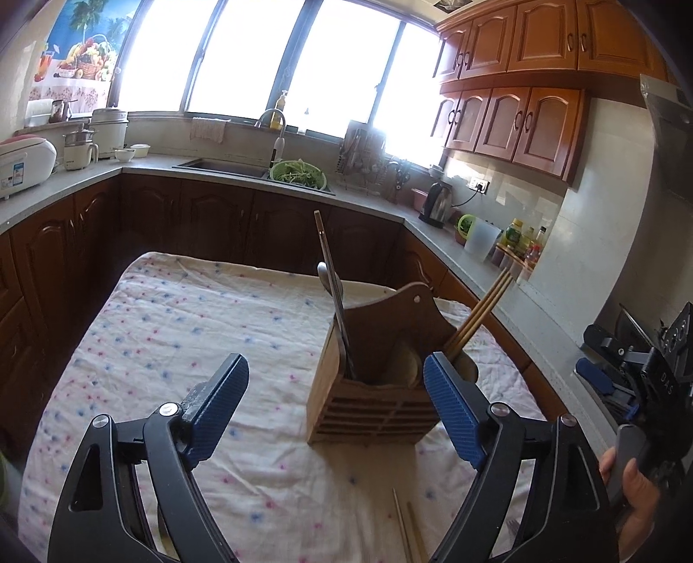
Report the depth value at the point at <351, 416>. (in centimeters)

around 23.2 cm

What is the distance between the camera and the point at <387, 123> (centimeters)?

around 164.9 cm

Which sits further from the lens, the point at <166, 112> or the point at <188, 376>?

the point at <166, 112>

Which is further off, the point at <220, 411> or the point at <205, 322>?

the point at <205, 322>

How far does the camera sit from the point at <263, 96> (centimeters)?

around 144.3 cm

what's the real distance the point at <220, 411> to the point at <263, 96>
(in centimeters)

around 194.4 cm

Judging from the image, how far is the point at <387, 123> from the point at <205, 322> (centimeters)?

around 186.3 cm

